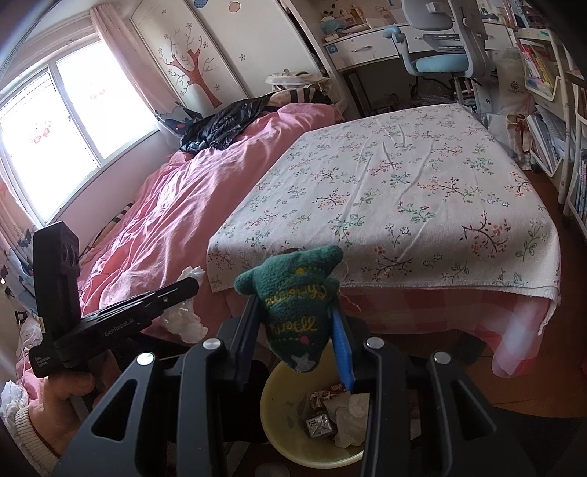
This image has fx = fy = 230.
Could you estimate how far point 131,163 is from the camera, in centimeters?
127.2 cm
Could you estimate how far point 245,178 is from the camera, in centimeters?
51.9 cm
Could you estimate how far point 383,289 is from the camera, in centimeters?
28.3 cm
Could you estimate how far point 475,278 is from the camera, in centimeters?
18.1 cm
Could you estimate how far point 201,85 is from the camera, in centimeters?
137.1 cm
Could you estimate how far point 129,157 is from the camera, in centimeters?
125.2 cm
